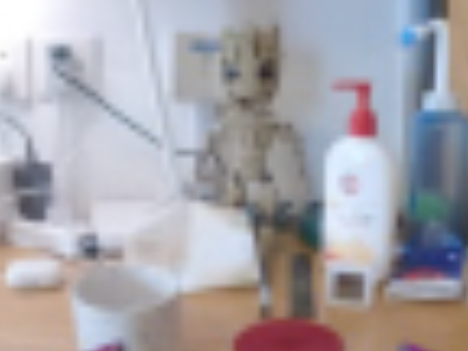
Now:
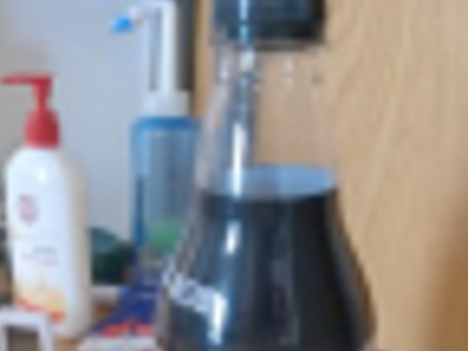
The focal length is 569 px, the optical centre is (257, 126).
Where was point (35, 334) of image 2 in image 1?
[361, 280]
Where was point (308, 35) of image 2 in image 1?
out of view
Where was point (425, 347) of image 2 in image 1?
out of view
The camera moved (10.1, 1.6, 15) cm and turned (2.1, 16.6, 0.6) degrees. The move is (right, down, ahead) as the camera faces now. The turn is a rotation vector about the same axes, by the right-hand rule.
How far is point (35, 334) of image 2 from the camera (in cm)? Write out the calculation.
Match in image 1: (361, 280)
Lens distortion: too large to triangulate
Estimated depth ≈ 35.3 cm
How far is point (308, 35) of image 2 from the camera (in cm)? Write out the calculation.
Match in image 1: out of view, so can't triangulate
Estimated depth ≈ 10.5 cm
